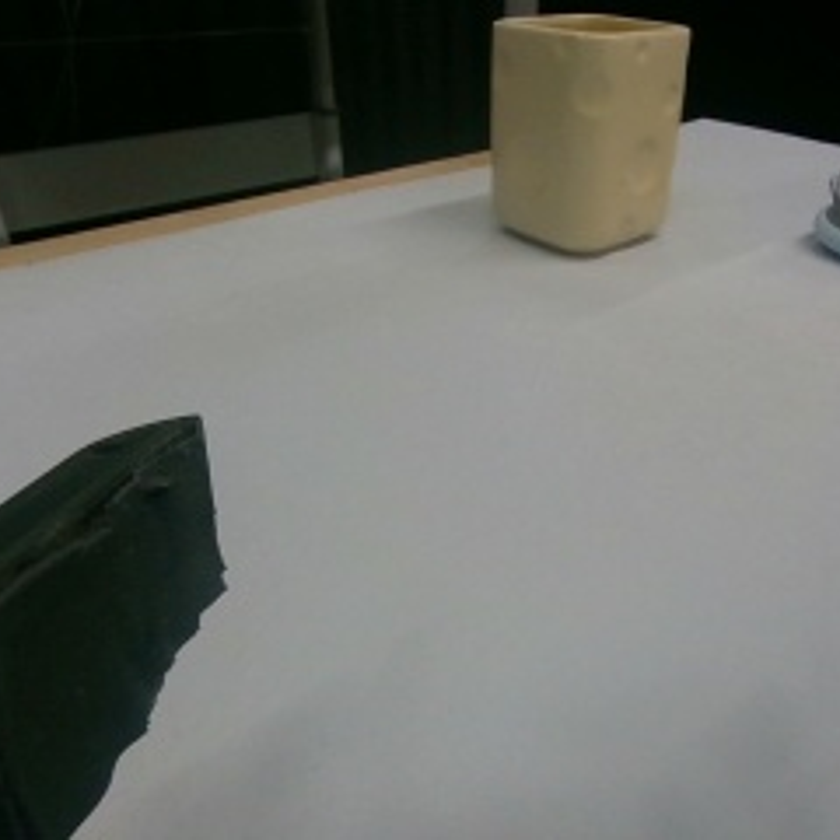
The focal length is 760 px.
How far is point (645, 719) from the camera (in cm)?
17.3
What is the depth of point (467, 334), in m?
0.34
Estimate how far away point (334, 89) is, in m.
1.76
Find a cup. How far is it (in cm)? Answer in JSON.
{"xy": [586, 68], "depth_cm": 36.4}
